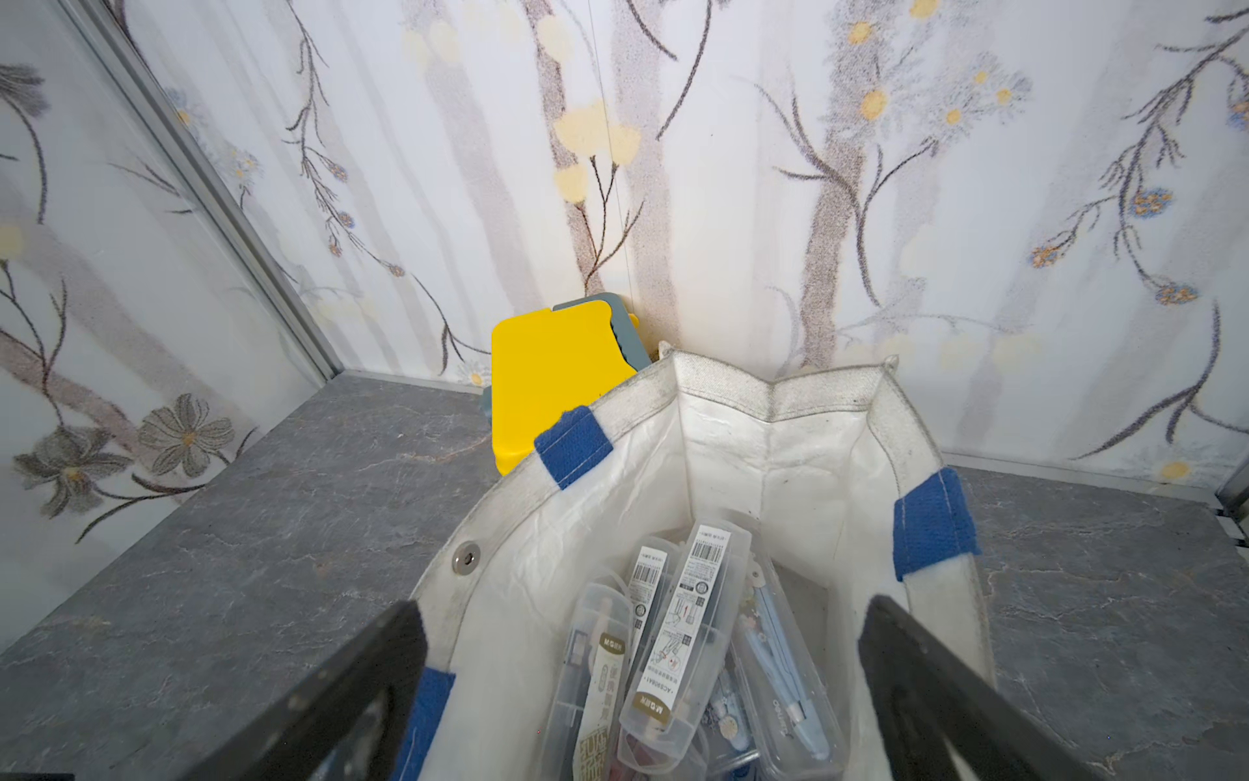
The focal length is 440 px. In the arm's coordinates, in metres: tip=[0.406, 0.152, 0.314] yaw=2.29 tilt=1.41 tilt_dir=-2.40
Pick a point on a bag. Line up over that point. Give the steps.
Bag: pixel (778, 433)
Going straight down, the gripper lands: below the picture
Offset right in the picture ≈ 0.072 m
Offset up in the picture ≈ 0.150 m
Picture right, in the arm's axes = (cos(yaw), sin(yaw)) = (cos(2.29), sin(2.29)) = (-0.659, 0.752)
Picture up, in the arm's axes = (-sin(yaw), cos(yaw)) = (-0.752, -0.659)
Move = offset right × picture right + offset up × picture up = 0.072 × (-0.659, 0.752) + 0.150 × (-0.752, -0.659) = (-0.160, -0.045) m
Target = tip + move = (0.406, 0.152) + (-0.160, -0.045) = (0.246, 0.107) m
Distance to move = √((-0.160)² + (-0.045)²) = 0.166 m
Lined up to begin with (within 0.02 m)? 0.166 ≥ 0.02, so no
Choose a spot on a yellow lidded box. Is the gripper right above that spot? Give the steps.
Yellow lidded box: pixel (553, 378)
Going straight down, the gripper lands: below the picture
Offset right in the picture ≈ -0.103 m
Offset up in the picture ≈ 0.299 m
Picture right, in the arm's axes = (cos(yaw), sin(yaw)) = (cos(2.29), sin(2.29)) = (-0.659, 0.752)
Picture up, in the arm's axes = (-sin(yaw), cos(yaw)) = (-0.752, -0.659)
Move = offset right × picture right + offset up × picture up = -0.103 × (-0.659, 0.752) + 0.299 × (-0.752, -0.659) = (-0.157, -0.274) m
Target = tip + move = (0.406, 0.152) + (-0.157, -0.274) = (0.249, -0.122) m
Distance to move = √((-0.157)² + (-0.274)²) = 0.316 m
Lined up (within 0.02 m)? 0.316 ≥ 0.02, so no
